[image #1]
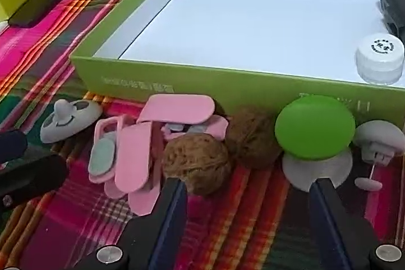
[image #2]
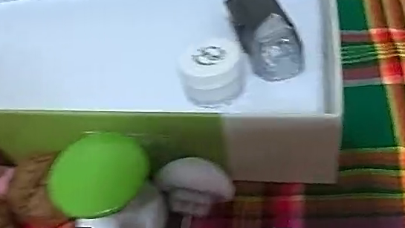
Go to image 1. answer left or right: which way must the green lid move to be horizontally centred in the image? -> left
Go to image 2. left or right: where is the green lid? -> left
